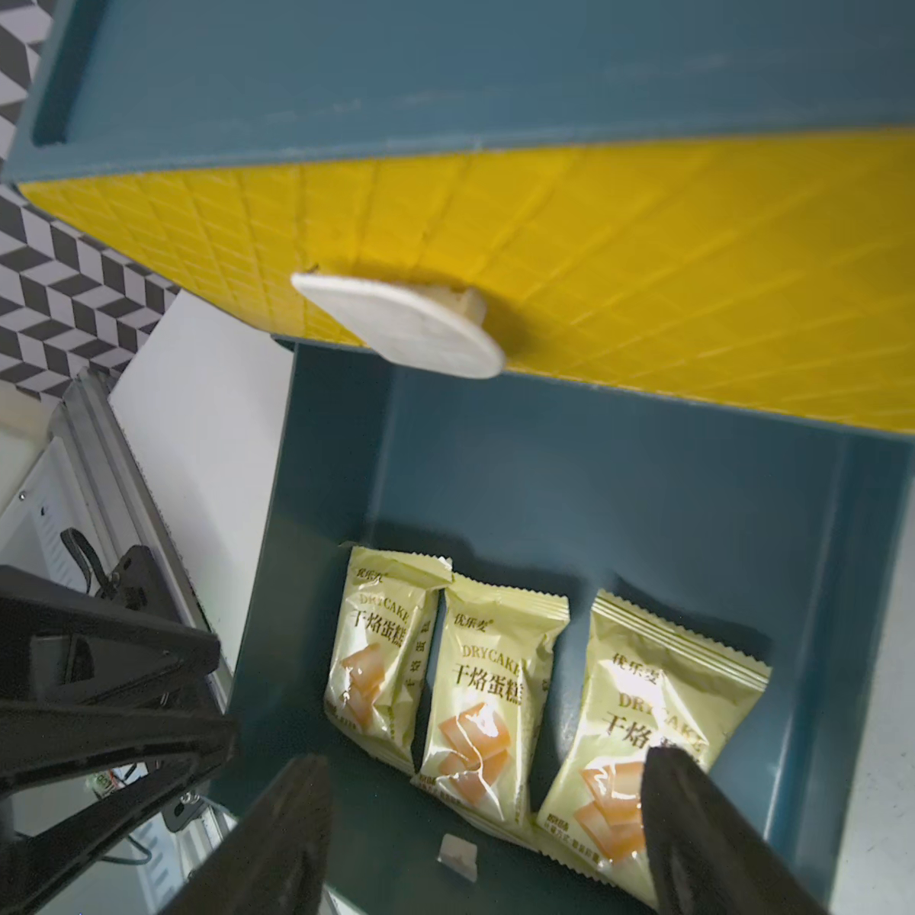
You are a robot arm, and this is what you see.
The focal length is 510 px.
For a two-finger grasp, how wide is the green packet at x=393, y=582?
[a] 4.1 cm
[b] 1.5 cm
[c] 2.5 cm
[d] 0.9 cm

[a]

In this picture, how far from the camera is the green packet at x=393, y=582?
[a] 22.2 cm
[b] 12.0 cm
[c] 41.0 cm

[a]

